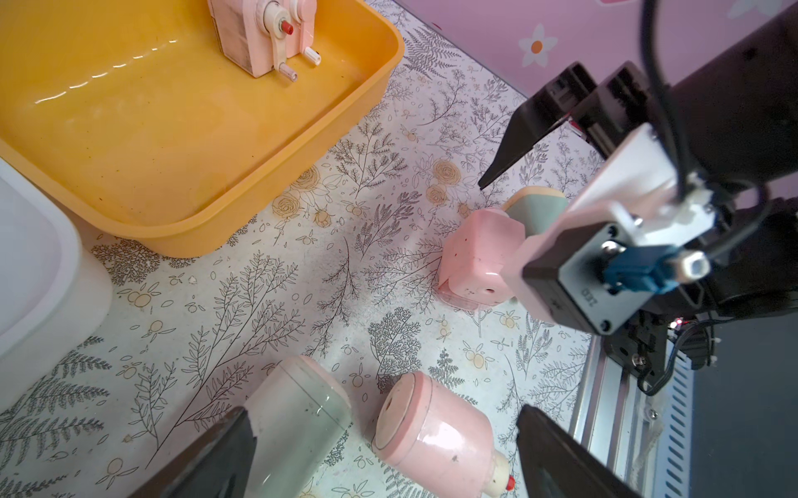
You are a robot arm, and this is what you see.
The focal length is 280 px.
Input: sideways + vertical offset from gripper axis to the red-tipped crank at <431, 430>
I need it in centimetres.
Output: It's 2.3 centimetres to the right and 6.3 centimetres down in the gripper's frame.
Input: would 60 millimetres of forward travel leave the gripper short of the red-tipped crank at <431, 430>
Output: No.
